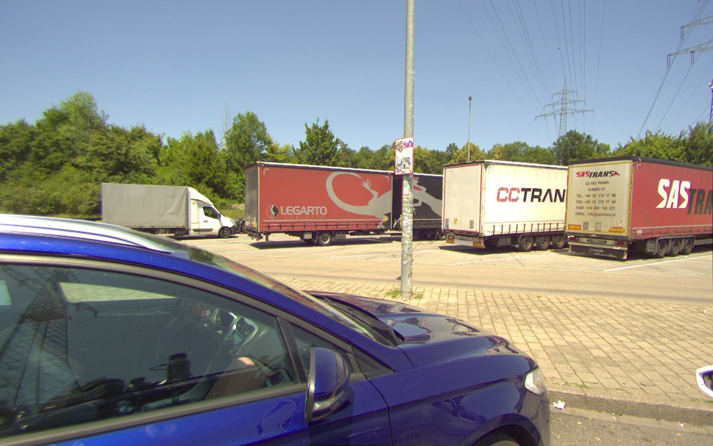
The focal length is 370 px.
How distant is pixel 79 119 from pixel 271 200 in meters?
36.0

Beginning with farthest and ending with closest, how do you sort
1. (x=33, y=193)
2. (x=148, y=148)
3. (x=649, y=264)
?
(x=148, y=148), (x=33, y=193), (x=649, y=264)

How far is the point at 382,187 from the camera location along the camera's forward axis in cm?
2083

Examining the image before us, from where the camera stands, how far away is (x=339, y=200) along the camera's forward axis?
64.0 ft

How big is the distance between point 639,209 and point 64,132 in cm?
4964

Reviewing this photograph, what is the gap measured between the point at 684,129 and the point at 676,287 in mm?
40839

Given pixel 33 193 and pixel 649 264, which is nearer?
pixel 649 264

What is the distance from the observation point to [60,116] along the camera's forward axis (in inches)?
1709

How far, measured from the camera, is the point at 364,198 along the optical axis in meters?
20.2

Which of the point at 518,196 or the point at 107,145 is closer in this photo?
the point at 518,196

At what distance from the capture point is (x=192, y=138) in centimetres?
3785

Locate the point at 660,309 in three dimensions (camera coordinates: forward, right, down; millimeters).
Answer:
(5867, 4838, 1287)

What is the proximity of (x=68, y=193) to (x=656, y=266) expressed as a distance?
36.0 meters

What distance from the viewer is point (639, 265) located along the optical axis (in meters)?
12.8

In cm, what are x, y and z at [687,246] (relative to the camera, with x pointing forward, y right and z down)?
(1906, 1712, 106)

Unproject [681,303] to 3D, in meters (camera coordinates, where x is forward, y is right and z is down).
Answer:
(6.19, 5.46, 1.26)

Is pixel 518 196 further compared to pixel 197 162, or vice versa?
pixel 197 162

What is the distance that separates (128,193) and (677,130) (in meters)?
47.4

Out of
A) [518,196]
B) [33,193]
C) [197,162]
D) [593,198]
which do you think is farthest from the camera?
[197,162]

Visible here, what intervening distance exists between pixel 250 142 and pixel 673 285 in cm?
4246

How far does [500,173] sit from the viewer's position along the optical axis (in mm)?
16263

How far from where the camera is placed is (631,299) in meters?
6.39

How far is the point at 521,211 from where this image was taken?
17.2 metres
